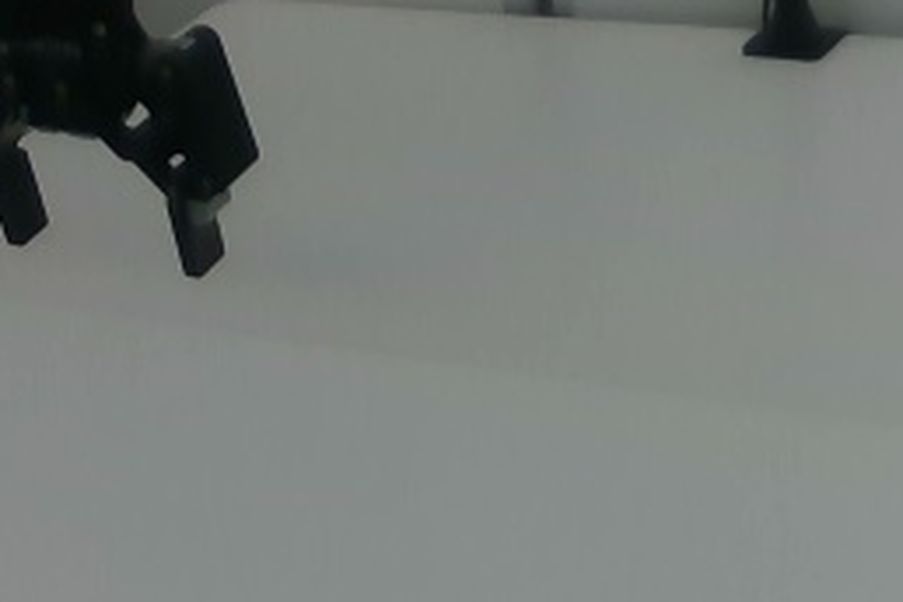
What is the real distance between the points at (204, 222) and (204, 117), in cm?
5.2
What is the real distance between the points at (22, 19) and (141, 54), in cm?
4.7
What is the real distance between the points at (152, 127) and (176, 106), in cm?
2.9
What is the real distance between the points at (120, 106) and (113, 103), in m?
0.003
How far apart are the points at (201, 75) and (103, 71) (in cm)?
4.0
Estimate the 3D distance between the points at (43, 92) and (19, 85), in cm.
1.1
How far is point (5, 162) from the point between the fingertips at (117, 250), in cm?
5.9
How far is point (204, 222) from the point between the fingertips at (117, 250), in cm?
6.2
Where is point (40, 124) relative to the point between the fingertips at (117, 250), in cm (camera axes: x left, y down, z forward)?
2.4, -4.6, -4.2
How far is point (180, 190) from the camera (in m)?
0.837
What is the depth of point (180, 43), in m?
0.804
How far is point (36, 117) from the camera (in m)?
0.850
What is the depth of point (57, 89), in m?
0.823
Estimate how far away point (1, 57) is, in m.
0.838
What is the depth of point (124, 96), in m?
0.825
